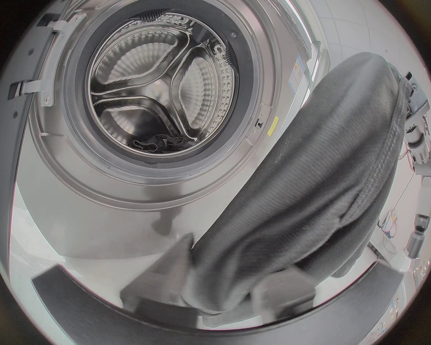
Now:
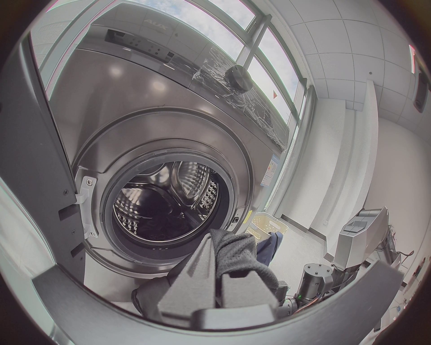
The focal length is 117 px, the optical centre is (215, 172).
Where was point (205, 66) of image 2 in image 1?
out of view
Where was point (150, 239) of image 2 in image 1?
[135, 147]
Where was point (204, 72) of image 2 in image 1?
out of view
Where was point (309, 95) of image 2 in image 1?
[323, 58]
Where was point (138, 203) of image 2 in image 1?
[129, 129]
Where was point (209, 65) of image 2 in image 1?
out of view
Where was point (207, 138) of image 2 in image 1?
out of view
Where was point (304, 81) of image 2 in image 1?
[318, 44]
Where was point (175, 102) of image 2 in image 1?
out of view
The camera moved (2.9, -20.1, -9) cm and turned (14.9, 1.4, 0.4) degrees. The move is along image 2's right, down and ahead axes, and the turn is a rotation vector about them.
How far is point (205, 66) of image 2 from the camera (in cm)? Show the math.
Match in image 1: out of view, so can't triangulate
Depth by eye ≈ 15.5 cm
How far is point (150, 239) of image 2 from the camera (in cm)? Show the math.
Match in image 1: (135, 147)
Lens distortion: too large to triangulate
Depth by eye ≈ 29.9 cm
